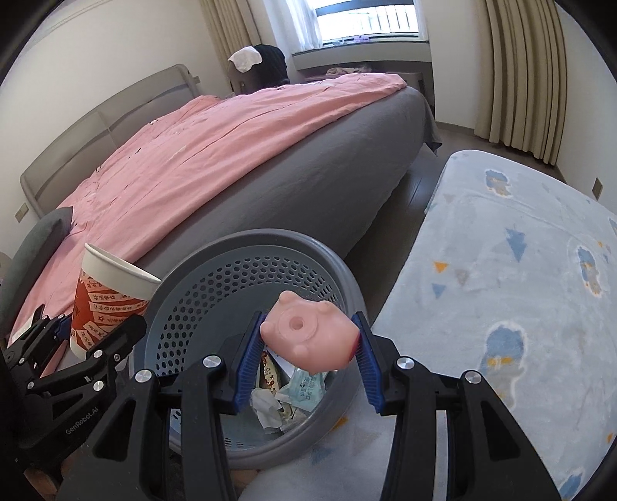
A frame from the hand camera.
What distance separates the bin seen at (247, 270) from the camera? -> About 12.9 inches.
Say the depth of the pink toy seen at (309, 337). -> About 3.9 inches.
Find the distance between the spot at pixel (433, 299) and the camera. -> About 7.7 inches.
